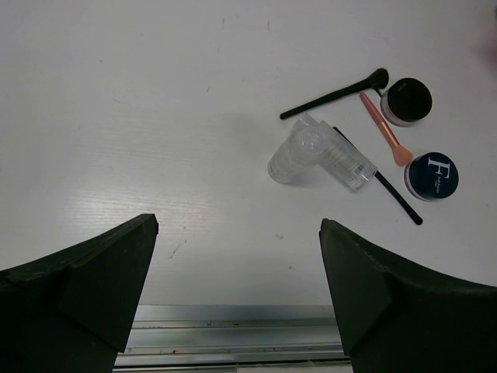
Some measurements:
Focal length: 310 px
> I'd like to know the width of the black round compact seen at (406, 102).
7 cm
